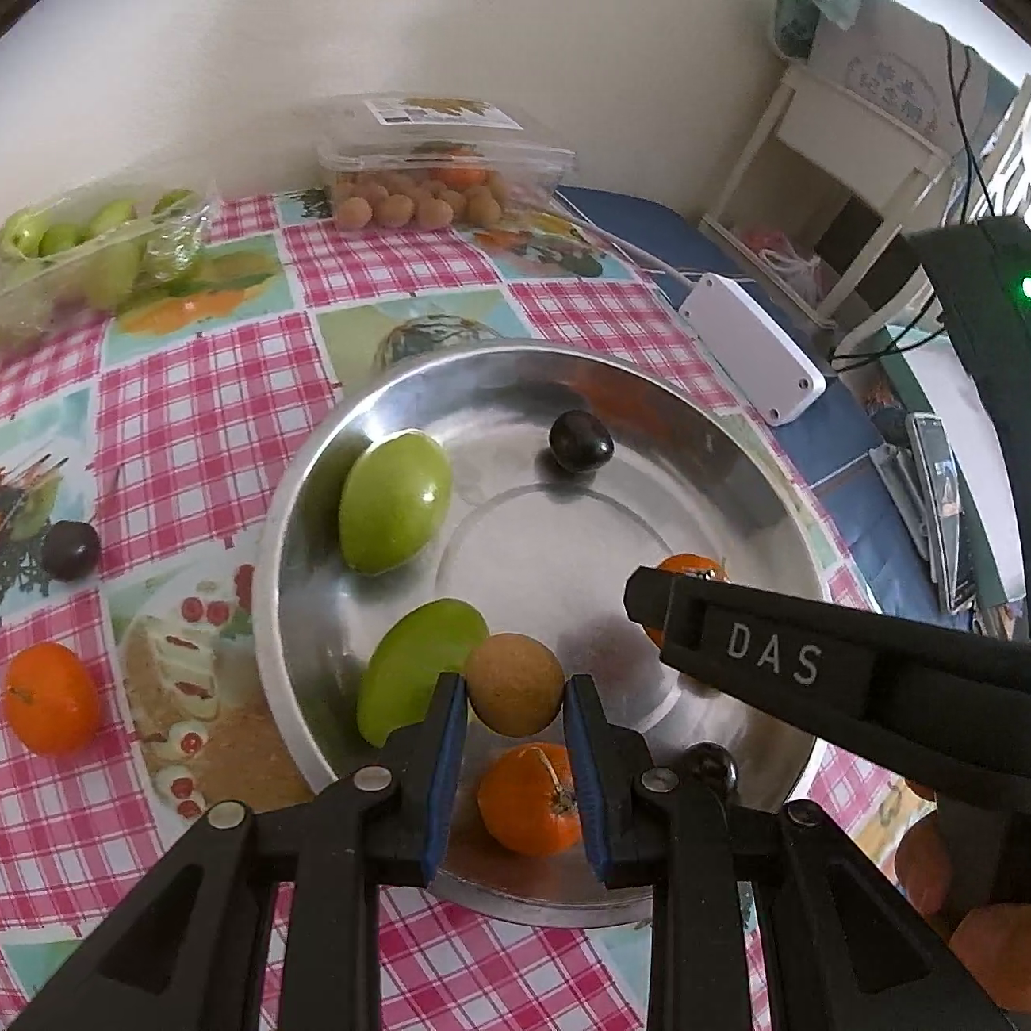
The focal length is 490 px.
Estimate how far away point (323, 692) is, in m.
0.139
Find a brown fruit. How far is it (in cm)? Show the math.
Pixel: (515, 683)
Edge pixels: (477, 647), (551, 721)
Span in pixels = √((551 - 477)² + (721 - 647)²) = 105 px
Real span ≈ 2.7 cm
Depth = focal length · real span / span in pixels = 490 · 2.7 / 105 = 12.6 cm
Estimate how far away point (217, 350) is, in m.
0.205
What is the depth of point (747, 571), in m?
0.222
